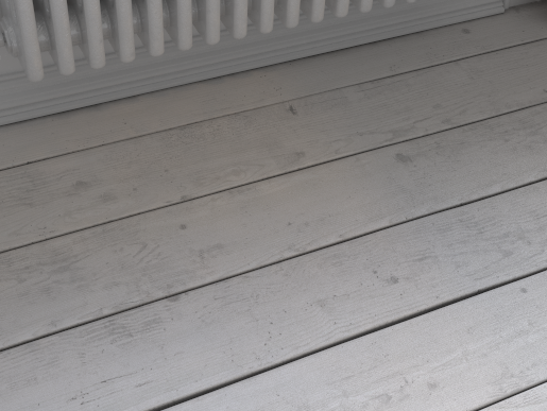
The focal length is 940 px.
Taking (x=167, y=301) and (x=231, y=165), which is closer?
(x=167, y=301)

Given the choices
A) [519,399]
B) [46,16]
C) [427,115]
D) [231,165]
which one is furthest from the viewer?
[427,115]

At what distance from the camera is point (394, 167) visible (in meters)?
1.57

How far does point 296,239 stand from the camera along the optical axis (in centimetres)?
144

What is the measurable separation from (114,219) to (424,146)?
21.3 inches

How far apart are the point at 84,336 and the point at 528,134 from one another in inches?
33.5

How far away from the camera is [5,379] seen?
1.24 meters

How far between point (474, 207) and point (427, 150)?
0.49ft

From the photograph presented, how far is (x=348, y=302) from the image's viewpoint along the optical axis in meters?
1.36

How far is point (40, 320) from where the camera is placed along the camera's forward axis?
131cm

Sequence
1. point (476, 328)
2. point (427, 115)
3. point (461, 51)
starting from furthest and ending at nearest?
1. point (461, 51)
2. point (427, 115)
3. point (476, 328)

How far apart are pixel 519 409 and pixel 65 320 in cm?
63

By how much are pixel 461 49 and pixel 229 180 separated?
596mm

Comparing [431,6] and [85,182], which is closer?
[85,182]

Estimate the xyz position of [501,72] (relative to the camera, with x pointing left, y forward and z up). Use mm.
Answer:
(-437, 1784, 255)

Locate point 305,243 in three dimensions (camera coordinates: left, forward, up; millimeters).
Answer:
(-49, 1436, -58)

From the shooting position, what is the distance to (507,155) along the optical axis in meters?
1.61

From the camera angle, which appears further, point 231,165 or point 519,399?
point 231,165

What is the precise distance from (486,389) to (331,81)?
0.70 m

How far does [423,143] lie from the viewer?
1.62 m

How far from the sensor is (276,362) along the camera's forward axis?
1.28m

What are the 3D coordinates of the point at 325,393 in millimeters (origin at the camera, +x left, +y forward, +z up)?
(-69, 1242, -249)

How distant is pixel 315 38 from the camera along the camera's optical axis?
1781 mm
